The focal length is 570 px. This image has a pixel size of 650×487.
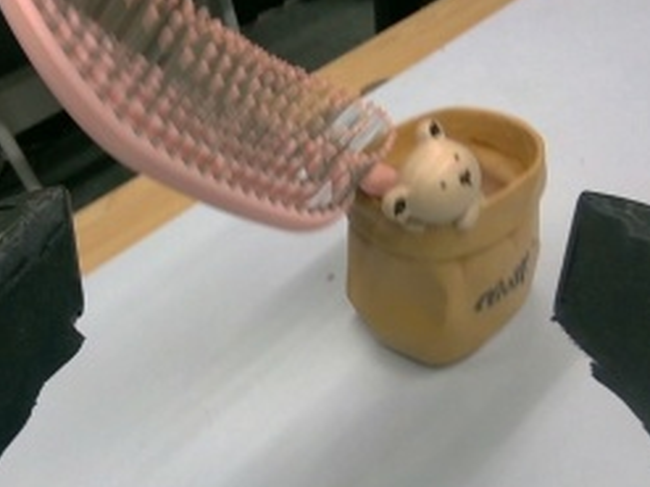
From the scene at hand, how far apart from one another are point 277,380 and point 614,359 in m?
0.18

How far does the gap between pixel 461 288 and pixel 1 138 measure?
4.905 ft

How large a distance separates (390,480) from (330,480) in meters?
0.02

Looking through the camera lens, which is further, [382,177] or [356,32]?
[356,32]

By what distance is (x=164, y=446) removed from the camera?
23.8 cm

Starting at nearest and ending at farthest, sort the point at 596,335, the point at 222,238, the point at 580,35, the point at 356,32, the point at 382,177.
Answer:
the point at 596,335 < the point at 382,177 < the point at 222,238 < the point at 580,35 < the point at 356,32

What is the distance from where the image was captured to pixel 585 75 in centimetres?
40.3

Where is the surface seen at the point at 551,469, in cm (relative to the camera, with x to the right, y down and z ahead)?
(8.0, 8.0, 20.9)

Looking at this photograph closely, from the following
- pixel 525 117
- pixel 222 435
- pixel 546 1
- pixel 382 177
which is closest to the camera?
pixel 382 177

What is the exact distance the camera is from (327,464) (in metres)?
0.22

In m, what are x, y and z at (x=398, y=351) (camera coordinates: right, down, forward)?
(0.032, 0.048, 0.257)

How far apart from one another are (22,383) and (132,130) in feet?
0.19

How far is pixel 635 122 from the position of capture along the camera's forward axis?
0.35 meters

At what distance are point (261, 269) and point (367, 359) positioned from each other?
85 mm

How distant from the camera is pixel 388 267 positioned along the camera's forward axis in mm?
221

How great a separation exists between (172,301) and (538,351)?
0.593 feet

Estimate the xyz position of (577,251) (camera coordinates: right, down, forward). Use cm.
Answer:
(4.1, 0.1, 9.7)

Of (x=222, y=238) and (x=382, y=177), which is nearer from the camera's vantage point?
(x=382, y=177)

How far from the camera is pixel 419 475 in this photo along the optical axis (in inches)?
8.42

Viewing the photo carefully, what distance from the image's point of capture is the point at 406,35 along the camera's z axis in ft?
1.79

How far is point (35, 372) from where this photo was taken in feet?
0.26

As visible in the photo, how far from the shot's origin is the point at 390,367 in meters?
0.25

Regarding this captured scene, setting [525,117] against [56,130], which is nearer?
[525,117]
